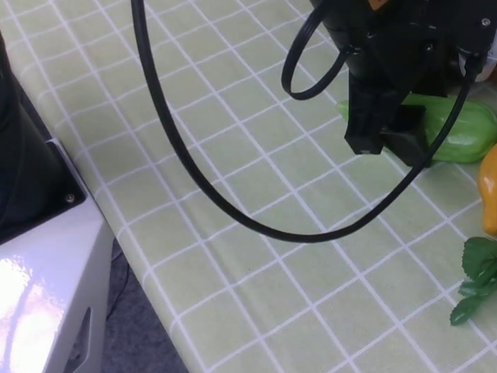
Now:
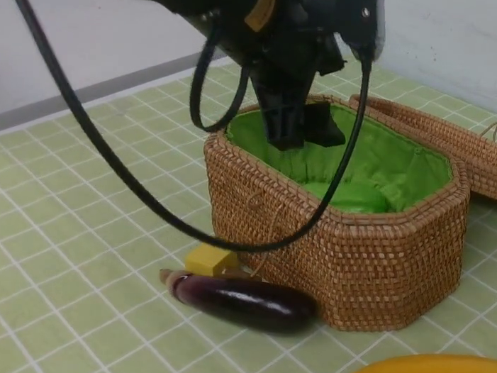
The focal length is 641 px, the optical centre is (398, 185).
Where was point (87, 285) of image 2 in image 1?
[258, 26]
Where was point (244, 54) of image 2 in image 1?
moved
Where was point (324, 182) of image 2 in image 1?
out of view
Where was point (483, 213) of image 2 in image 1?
out of view
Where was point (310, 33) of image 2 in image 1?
moved
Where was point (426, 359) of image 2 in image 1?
out of view
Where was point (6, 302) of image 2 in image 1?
[186, 37]
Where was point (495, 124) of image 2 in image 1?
out of view
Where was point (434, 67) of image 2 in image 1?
out of view
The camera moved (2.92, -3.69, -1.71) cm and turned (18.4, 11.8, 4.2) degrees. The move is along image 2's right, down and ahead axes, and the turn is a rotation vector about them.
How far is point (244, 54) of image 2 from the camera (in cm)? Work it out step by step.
Match in image 1: it moved, so can't triangulate
Estimated depth ≈ 44.1 cm
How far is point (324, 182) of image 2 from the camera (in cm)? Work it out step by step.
Match in image 1: out of view, so can't triangulate
Estimated depth ≈ 72.0 cm
